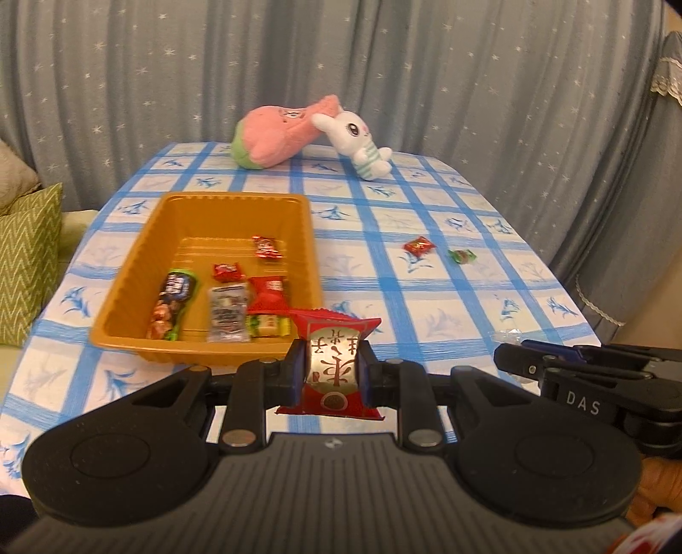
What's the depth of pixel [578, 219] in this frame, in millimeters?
Maybe 1122mm.
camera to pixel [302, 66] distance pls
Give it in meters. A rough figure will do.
Roughly 0.76m from the viewpoint.
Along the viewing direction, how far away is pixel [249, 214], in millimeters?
Its depth is about 443mm.
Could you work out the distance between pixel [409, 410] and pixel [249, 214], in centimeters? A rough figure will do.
Close to 41cm.
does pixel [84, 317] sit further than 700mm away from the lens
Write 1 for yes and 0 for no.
0
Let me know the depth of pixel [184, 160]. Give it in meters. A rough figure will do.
Its depth is about 0.67m.
